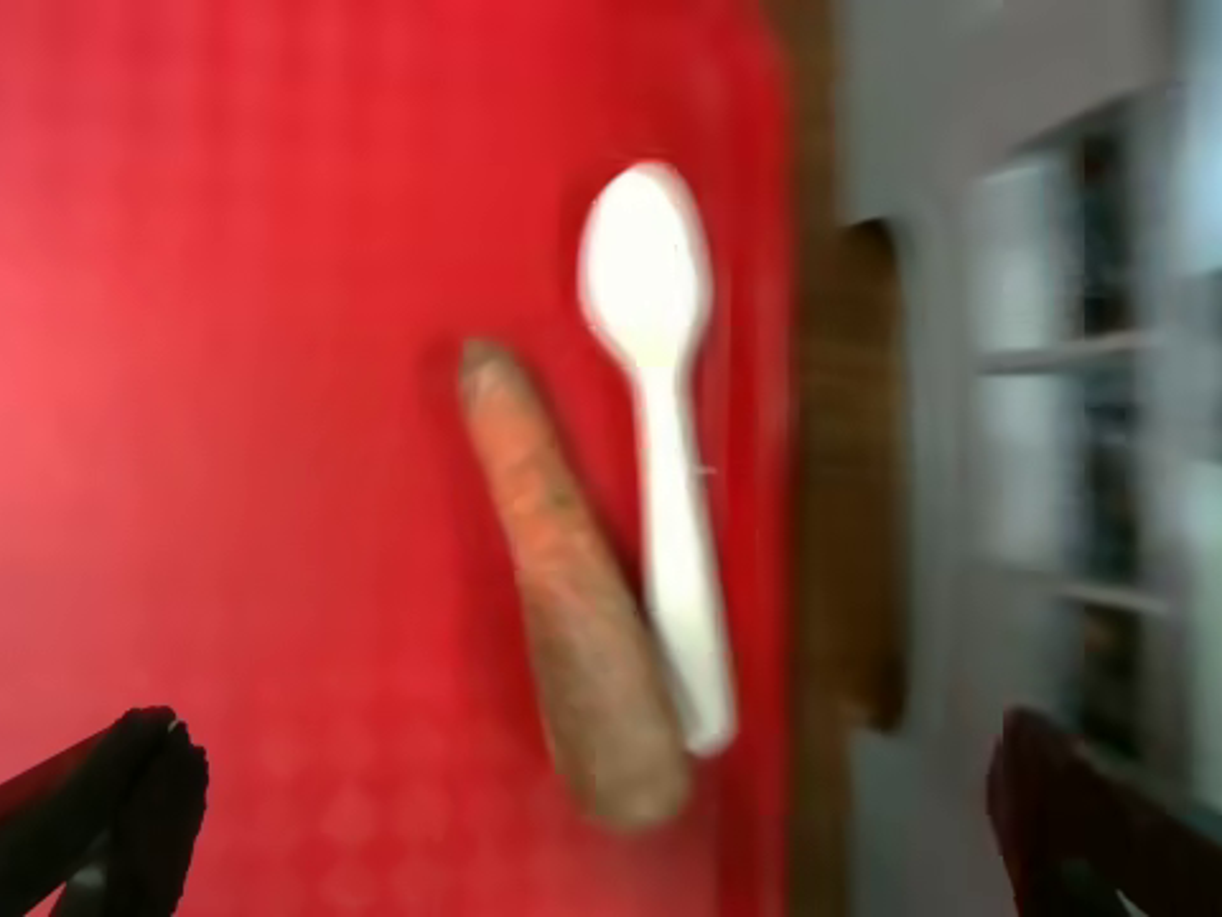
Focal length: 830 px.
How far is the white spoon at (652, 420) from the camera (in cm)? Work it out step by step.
Actual size ≈ 13.8 cm
Edges: (638, 166), (667, 662)
Size in the image = √((667 − 638)² + (662 − 166)²) = 497 px
Distance = focal length × actual size ÷ size in the image = 830 × 13.8 ÷ 497 = 23.0 cm
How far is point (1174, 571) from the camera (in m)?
0.162
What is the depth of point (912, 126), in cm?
22.9
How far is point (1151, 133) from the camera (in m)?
0.166
